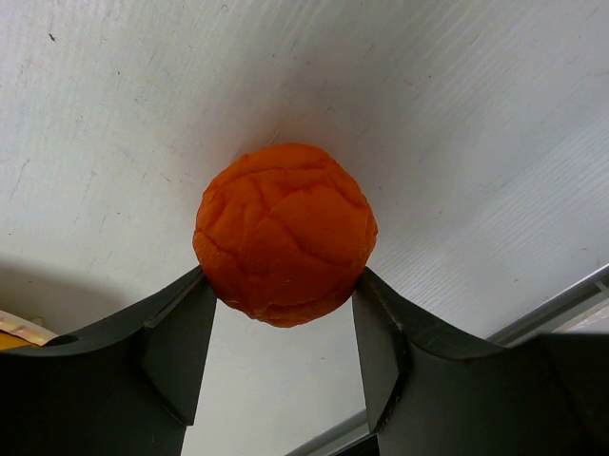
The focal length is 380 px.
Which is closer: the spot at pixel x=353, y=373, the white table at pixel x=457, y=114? the white table at pixel x=457, y=114
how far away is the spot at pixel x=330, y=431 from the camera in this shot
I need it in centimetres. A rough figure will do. 36 centimetres
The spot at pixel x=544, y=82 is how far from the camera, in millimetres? 140 millimetres
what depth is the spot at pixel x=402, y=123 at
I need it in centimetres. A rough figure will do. 15 centimetres
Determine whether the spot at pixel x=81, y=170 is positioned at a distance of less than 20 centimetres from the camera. yes
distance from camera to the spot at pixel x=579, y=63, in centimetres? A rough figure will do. 14 centimetres
